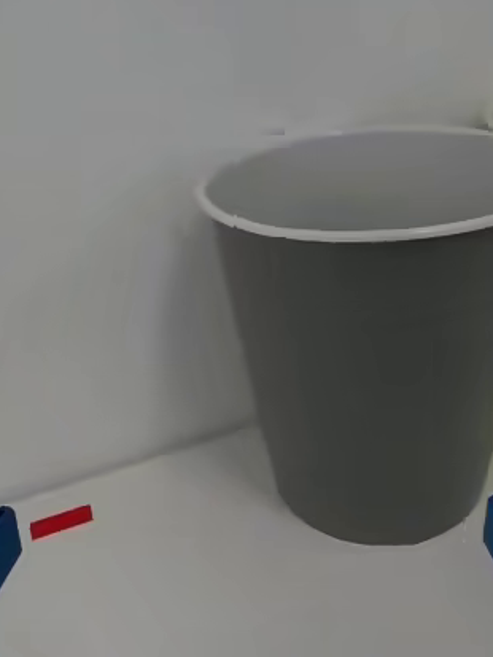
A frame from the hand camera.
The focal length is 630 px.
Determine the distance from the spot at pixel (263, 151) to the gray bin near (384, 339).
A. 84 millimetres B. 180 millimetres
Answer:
B
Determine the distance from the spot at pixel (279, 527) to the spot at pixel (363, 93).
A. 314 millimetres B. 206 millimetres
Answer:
A
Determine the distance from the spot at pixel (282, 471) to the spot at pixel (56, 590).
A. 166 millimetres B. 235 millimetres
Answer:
A
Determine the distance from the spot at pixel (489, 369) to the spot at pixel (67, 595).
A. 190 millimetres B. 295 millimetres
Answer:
B
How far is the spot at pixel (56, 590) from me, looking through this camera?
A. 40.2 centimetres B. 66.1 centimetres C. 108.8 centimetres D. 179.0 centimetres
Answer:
A
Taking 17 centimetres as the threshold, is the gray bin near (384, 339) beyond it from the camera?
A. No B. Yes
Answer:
B
